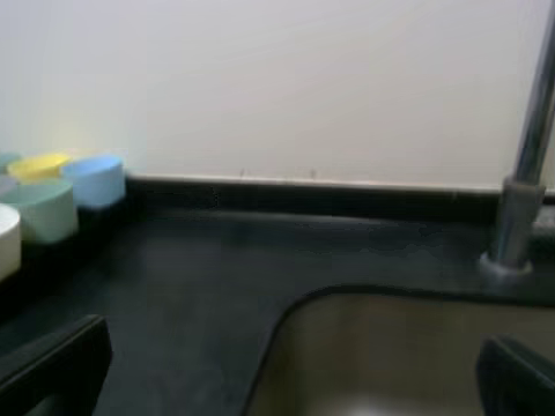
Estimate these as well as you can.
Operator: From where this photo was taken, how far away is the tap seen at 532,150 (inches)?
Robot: 12.8
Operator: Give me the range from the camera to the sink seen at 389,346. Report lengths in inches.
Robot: 12.1
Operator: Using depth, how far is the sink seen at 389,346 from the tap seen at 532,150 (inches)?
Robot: 8.4
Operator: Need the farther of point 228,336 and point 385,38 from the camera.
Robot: point 385,38
